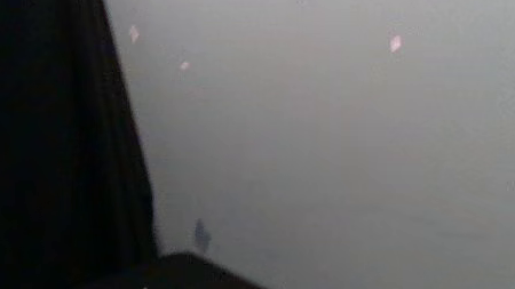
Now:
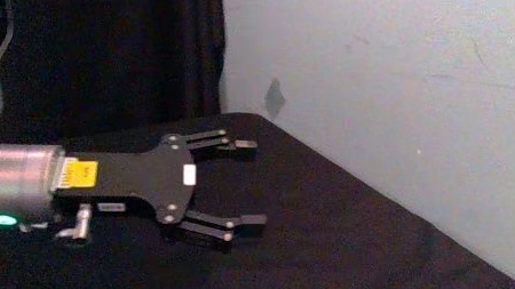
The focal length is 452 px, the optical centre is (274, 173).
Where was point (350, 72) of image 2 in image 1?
[257, 208]
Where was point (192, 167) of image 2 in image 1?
out of view
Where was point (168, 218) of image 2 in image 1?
out of view
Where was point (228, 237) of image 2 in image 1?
out of view
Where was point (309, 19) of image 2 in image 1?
[216, 168]
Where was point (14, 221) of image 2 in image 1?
out of view
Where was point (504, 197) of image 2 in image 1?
out of view
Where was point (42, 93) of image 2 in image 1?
out of view
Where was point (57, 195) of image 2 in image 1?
out of view
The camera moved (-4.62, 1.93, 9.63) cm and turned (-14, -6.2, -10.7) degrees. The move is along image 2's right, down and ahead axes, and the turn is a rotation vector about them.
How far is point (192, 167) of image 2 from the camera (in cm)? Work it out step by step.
In image 1: out of view, so can't triangulate
Depth ≈ 33.8 cm
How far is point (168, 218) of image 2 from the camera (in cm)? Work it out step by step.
In image 1: out of view, so can't triangulate
Depth ≈ 30.5 cm
